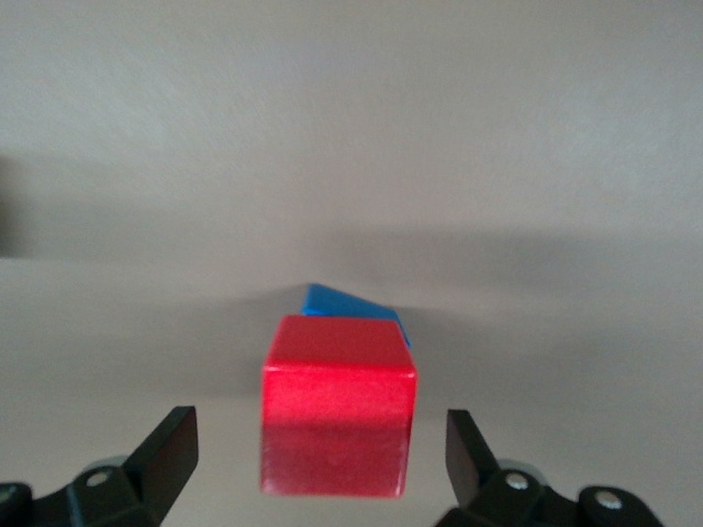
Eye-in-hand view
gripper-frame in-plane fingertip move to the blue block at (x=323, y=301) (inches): left 0.2; up 1.4
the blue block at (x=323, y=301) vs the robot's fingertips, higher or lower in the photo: higher
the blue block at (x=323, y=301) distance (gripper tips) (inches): 2.5
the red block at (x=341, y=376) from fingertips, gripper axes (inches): right 0.3; up 1.1; back 1.0
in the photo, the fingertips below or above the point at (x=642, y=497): above
